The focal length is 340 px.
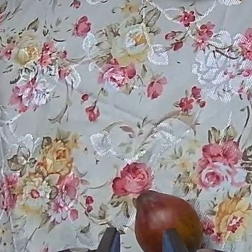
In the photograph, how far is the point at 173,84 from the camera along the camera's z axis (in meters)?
0.21

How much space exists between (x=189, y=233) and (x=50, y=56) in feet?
0.51

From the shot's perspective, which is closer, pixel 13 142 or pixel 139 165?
pixel 139 165

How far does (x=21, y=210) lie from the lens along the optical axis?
213 millimetres

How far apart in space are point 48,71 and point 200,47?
10.4cm

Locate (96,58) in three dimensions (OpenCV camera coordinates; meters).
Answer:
(-0.020, -0.045, 0.225)

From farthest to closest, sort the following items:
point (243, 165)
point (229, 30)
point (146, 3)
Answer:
point (146, 3) → point (229, 30) → point (243, 165)

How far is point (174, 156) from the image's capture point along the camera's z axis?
0.20 metres

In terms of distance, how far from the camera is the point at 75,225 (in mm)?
200

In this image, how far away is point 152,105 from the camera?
20.6 cm

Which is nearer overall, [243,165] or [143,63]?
[243,165]

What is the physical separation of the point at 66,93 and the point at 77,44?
0.04 metres

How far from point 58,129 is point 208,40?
4.34 inches

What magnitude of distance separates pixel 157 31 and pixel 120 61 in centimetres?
3.1

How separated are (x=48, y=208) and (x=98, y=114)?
6.7 cm

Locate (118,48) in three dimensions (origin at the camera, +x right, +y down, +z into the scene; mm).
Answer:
(-5, -51, 223)

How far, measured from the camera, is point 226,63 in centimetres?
20.0

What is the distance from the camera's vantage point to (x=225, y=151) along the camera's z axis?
7.41 inches

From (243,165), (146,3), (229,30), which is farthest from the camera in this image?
(146,3)

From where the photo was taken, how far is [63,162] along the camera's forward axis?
0.21 m

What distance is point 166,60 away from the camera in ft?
0.69

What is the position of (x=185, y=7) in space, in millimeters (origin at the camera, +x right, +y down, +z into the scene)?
(39, -79, 218)
